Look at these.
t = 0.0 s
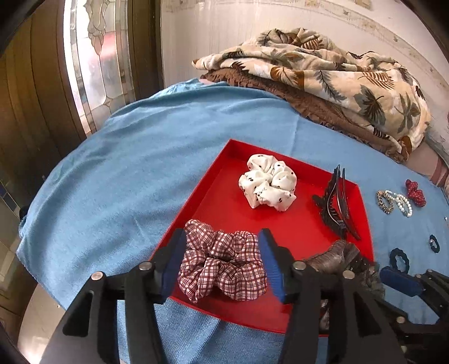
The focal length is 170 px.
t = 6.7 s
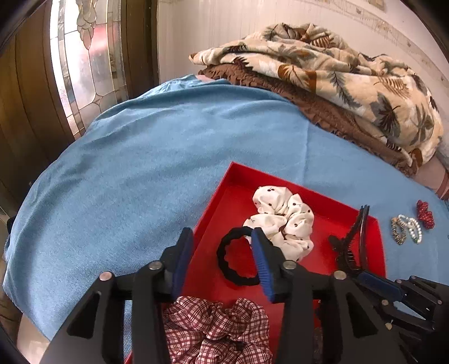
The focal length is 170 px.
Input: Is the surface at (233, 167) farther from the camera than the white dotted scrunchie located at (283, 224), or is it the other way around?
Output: surface at (233, 167)
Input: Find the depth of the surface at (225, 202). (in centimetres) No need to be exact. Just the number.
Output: 21
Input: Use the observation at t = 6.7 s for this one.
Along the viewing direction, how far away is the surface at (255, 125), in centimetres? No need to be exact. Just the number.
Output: 36
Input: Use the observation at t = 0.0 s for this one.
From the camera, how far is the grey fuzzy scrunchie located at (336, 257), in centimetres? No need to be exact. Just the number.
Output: 13
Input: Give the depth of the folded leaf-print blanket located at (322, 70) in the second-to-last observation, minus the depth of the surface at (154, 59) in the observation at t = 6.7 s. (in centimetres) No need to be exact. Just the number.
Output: -31
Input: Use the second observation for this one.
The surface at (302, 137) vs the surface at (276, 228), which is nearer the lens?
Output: surface at (276, 228)
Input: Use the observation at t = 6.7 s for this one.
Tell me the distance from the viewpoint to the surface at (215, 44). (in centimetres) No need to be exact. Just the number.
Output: 66
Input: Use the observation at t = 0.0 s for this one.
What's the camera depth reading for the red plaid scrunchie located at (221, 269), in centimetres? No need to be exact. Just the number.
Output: 13
